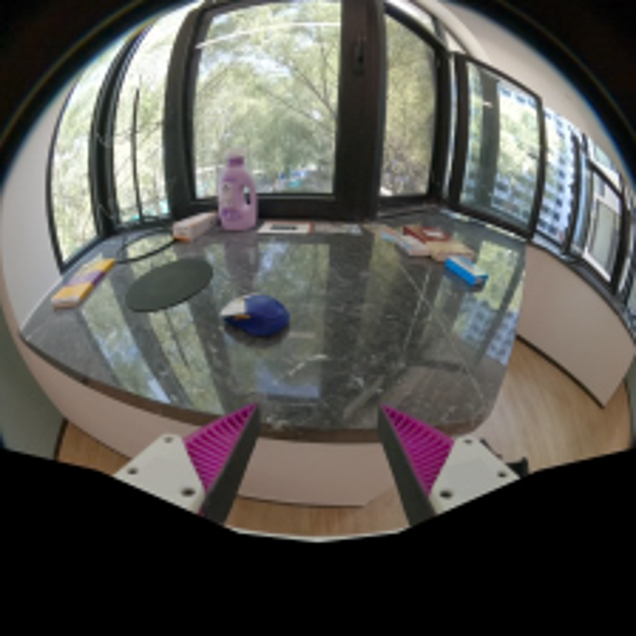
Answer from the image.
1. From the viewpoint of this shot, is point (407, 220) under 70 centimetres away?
No
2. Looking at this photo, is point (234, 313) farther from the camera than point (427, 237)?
No
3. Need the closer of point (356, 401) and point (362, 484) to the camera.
Point (356, 401)
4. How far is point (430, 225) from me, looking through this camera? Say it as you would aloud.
Ninety centimetres
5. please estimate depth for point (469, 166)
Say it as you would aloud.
Ninety-nine centimetres
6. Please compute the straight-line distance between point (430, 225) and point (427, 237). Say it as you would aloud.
Twenty-nine centimetres
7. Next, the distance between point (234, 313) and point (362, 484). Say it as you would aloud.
Seventy centimetres
